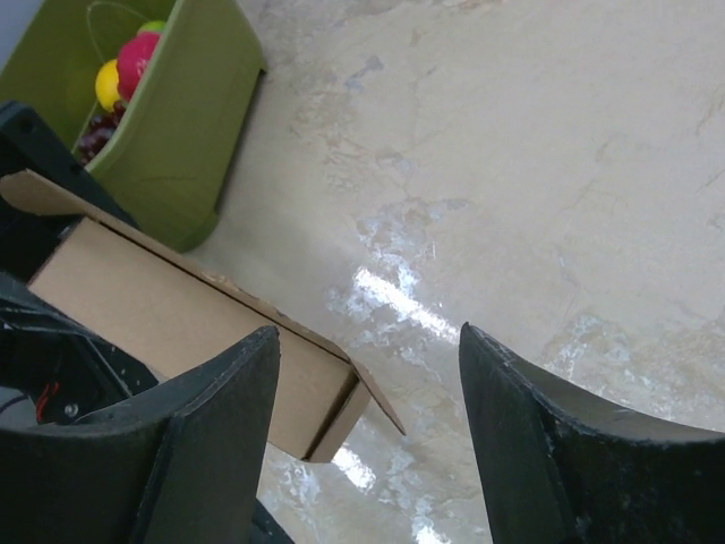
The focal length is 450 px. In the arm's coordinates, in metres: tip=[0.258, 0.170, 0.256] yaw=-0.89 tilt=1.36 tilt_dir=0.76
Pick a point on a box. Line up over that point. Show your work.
Box: pixel (172, 314)
Going straight down, the gripper lands at: (475, 431)
Gap right in the image ≈ -0.115 m
Gap up in the image ≈ 0.033 m
Image right, in the arm's axes = (cos(yaw), sin(yaw)) = (cos(-0.89), sin(-0.89)) = (0.629, -0.777)
Image up, in the arm's axes = (-sin(yaw), cos(yaw)) = (0.777, 0.629)
Move = gap right · image right + gap up · image up = -0.115 · (0.629, -0.777) + 0.033 · (0.777, 0.629) = (-0.047, 0.110) m
New position = tip + move = (0.258, 0.170) + (-0.047, 0.110) = (0.211, 0.280) m
Length of the move = √((-0.047)² + 0.110²) = 0.120 m
Lined up to begin with (within 0.02 m)? 0.120 ≥ 0.02, so no
